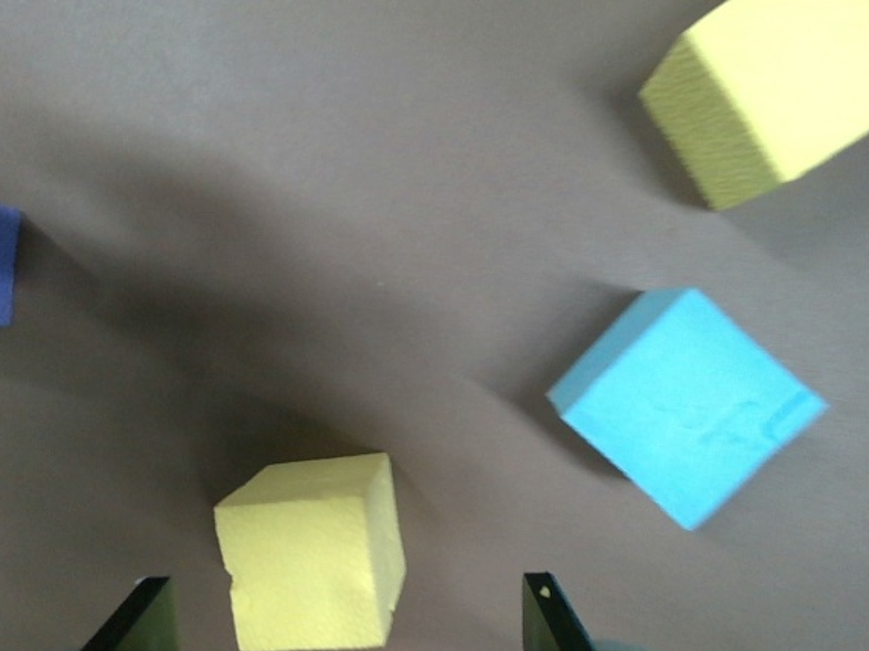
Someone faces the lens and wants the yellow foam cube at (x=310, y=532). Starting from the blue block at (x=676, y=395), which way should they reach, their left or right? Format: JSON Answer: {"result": "right"}
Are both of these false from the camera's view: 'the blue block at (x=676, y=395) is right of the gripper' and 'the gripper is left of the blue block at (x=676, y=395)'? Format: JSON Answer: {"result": "no"}
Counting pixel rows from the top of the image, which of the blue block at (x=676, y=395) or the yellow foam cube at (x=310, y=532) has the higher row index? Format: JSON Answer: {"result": "the yellow foam cube"}
